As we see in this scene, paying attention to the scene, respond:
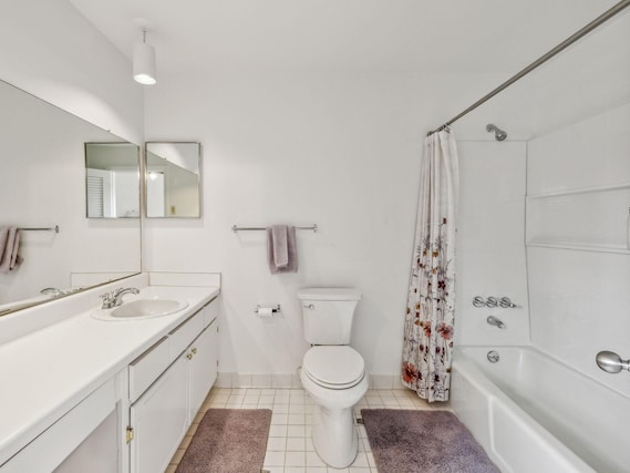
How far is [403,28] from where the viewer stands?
159 cm

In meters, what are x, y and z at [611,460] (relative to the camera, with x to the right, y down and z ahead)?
(1.46, 1.10, 1.40)

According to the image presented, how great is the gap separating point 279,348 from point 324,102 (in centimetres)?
190

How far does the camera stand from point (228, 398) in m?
1.93

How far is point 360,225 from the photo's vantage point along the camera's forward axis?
2.05 metres

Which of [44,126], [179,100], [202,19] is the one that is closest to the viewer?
[44,126]

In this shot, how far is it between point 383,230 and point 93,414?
185 cm

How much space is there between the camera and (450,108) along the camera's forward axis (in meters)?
2.05

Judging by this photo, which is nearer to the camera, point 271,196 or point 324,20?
point 324,20

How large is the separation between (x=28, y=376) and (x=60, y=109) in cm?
128

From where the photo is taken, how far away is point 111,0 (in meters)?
1.32

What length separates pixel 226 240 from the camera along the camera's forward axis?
6.60ft

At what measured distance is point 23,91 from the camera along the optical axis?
3.73 feet

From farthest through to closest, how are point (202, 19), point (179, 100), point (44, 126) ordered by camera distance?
point (179, 100) → point (202, 19) → point (44, 126)

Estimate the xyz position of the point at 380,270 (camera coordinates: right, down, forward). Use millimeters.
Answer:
(489, 263, 2074)

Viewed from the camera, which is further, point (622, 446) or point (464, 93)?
point (464, 93)

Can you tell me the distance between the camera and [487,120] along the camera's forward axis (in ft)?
6.71

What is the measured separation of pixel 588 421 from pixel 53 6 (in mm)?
3543

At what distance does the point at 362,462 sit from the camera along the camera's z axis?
146cm

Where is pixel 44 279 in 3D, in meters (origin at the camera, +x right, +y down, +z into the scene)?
(-1.32, 0.21, 1.23)

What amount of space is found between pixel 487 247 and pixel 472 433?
47.5 inches

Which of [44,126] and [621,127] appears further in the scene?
[621,127]

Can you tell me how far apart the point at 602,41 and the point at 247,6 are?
2028mm
